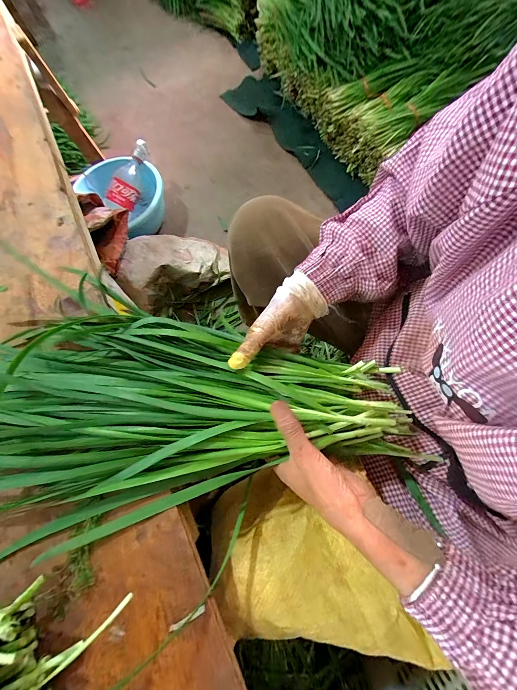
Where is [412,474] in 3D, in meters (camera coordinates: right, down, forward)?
(0.177, 0.150, 0.318)

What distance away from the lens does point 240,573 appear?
0.288 m

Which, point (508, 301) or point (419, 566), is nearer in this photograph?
point (508, 301)

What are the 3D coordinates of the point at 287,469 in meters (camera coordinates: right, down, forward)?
(0.027, 0.117, 0.260)

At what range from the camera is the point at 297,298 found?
31.2 cm

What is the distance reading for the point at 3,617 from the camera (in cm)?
20.9

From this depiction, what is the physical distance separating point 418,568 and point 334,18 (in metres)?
1.178

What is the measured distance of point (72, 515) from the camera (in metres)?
0.269

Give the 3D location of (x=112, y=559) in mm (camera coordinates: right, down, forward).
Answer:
(-138, 202, 259)

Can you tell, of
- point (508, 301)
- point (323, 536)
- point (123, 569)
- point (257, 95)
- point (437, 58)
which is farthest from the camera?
point (257, 95)

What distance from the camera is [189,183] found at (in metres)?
0.966

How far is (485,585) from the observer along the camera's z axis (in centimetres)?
19.2

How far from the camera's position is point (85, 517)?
0.879ft

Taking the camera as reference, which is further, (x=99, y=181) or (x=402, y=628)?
(x=99, y=181)

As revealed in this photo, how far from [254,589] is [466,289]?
33.4cm

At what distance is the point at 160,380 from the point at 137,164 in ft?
2.685

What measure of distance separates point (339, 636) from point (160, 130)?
1360mm

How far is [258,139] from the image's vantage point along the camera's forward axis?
0.986 meters

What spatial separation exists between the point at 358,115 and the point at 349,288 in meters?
0.773

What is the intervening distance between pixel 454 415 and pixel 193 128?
1.240 m

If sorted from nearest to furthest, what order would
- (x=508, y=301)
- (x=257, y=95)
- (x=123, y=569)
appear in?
(x=508, y=301) → (x=123, y=569) → (x=257, y=95)

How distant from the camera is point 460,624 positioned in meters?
0.179

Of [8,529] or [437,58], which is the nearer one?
[8,529]
